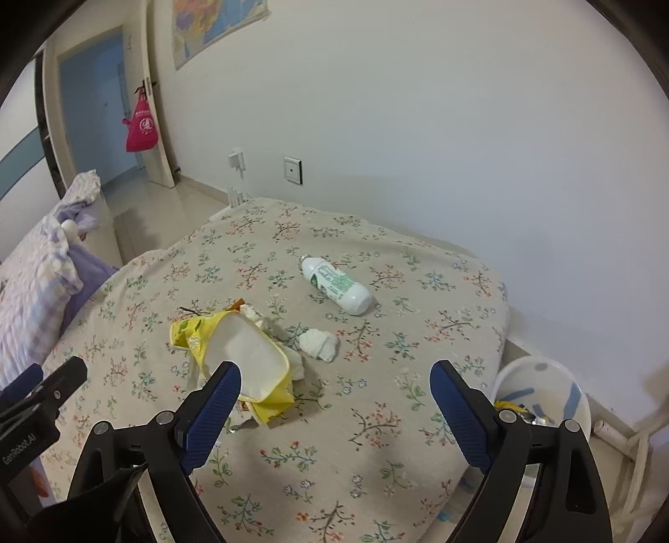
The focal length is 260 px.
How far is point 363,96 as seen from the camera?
465 millimetres

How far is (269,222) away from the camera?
45.1cm

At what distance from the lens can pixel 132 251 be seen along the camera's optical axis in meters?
1.09

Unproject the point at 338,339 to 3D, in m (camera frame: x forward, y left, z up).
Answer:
(0.298, -0.002, -0.054)

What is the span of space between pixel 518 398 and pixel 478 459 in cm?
39.9

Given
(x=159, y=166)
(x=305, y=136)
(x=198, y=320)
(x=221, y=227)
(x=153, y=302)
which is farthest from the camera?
(x=159, y=166)

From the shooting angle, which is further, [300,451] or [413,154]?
[413,154]

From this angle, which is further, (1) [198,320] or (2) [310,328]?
(2) [310,328]

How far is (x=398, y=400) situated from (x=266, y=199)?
1.672 ft

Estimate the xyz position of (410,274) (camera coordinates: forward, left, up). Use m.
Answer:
(0.374, -0.111, 0.029)

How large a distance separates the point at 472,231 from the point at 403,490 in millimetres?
503

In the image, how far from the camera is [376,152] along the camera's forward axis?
1.786 ft

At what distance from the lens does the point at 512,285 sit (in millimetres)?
481

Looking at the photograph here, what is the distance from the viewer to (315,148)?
664 mm

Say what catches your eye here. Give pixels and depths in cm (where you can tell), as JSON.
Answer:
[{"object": "floral bedcover", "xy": [376, 418], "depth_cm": 23.3}, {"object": "white bin", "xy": [544, 401], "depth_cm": 29.1}, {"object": "yellow wipes packet", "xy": [238, 355], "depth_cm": 20.7}, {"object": "white tissue ball", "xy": [319, 343], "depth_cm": 27.6}, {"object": "red bag", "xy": [142, 125]}]

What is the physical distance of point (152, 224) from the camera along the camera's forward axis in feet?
4.23

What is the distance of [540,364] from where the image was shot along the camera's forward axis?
0.27m

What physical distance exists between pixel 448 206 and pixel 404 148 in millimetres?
164
